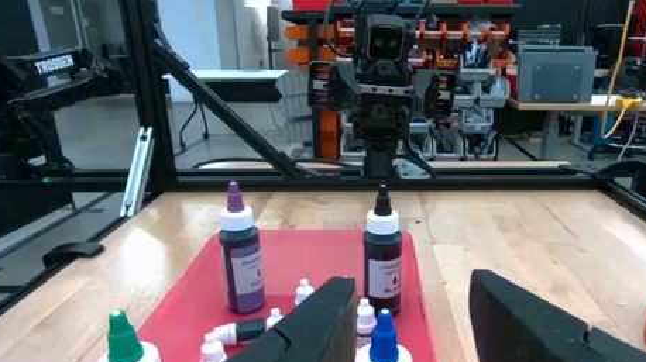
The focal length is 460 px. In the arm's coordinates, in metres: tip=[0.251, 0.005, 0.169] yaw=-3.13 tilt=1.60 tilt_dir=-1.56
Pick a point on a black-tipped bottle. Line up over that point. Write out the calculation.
Black-tipped bottle: at (382, 266)
Where the gripper would land: below the image
Error right in the image ≈ -0.002 m
Error up in the image ≈ 0.261 m
Image right, in the arm's axes = (cos(yaw), sin(yaw)) = (cos(-3.13), sin(-3.13)) = (-1.000, -0.012)
Image up, in the arm's axes = (-sin(yaw), cos(yaw)) = (0.012, -1.000)
Move = error right · image right + error up · image up = -0.002 · (-1.000, -0.012) + 0.261 · (0.012, -1.000) = (0.005, -0.261) m
New position = tip + move = (0.251, 0.005) + (0.005, -0.261) = (0.256, -0.256) m
Length of the move = √(0.005² + (-0.261)²) = 0.261 m
Already lined up (within 0.02 m)? 0.261 ≥ 0.02, so no
